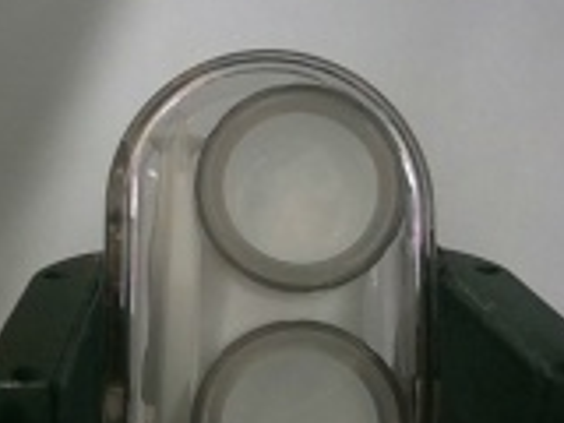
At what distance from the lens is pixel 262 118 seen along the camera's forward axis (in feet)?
0.269

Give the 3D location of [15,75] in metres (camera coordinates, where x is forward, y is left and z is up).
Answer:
(0.178, 0.063, 0.032)

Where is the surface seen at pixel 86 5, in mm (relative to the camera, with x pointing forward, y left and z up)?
(185, 48, 50)

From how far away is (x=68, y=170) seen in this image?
0.555 feet

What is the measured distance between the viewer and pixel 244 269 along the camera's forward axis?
0.259 feet

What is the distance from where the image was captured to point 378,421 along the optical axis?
0.081 meters

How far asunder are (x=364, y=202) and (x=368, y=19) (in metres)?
0.110

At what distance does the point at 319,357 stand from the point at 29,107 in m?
0.120

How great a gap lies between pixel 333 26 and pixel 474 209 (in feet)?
0.176

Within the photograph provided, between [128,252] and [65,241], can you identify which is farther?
[65,241]

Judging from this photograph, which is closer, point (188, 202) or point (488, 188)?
point (188, 202)

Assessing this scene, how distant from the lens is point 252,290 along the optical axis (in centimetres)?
8.0

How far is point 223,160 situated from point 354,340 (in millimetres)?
23

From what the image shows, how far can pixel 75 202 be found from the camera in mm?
166

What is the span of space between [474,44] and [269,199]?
0.115 metres

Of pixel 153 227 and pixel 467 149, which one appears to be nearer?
pixel 153 227

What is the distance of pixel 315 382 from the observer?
7.9 cm

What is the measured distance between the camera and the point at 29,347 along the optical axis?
0.243ft

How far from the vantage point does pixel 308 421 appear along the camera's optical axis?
3.10 inches

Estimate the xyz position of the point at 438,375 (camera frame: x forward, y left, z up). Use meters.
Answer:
(0.088, -0.017, -0.019)

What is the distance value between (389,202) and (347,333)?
0.048 feet
